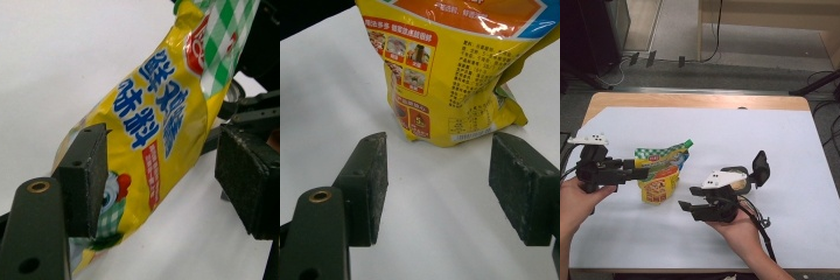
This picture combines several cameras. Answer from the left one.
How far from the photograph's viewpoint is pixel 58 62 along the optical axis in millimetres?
309

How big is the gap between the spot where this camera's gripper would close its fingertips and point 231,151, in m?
0.030

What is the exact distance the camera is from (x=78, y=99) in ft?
0.960

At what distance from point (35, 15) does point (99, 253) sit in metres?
0.309

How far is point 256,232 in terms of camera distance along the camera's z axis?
3.16 inches

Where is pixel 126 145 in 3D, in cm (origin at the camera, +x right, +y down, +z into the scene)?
(-0.8, 0.3, 15.3)

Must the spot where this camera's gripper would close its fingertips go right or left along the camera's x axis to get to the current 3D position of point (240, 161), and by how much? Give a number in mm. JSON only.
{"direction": "right", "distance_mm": 26}

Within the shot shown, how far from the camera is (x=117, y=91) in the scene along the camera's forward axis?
6.49 inches

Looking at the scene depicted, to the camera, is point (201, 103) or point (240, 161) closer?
point (240, 161)

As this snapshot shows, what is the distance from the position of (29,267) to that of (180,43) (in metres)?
0.133

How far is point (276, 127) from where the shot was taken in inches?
9.71

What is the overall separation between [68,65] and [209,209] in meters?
0.244

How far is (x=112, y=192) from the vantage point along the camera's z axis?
148 millimetres

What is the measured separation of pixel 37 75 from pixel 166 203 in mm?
202

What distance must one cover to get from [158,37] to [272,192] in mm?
431

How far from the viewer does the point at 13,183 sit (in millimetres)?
210

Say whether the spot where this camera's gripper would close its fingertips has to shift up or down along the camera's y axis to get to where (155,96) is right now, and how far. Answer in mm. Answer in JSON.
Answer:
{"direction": "up", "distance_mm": 28}

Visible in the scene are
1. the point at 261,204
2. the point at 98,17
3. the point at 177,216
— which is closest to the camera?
the point at 261,204

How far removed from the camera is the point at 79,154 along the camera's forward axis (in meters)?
0.084

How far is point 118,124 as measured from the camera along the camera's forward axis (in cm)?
15.8

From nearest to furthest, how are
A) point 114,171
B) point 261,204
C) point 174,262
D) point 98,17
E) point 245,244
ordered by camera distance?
1. point 261,204
2. point 114,171
3. point 174,262
4. point 245,244
5. point 98,17

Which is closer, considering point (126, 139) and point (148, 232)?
point (126, 139)

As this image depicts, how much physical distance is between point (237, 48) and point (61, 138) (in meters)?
0.179

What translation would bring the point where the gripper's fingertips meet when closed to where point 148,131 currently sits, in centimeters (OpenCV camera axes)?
(-0.4, -0.7, 3.7)

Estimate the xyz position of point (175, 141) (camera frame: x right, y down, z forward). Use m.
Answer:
(0.021, 0.001, 0.153)

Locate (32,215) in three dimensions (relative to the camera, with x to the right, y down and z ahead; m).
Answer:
(-0.026, 0.018, 0.061)

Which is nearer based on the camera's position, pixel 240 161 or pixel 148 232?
pixel 240 161
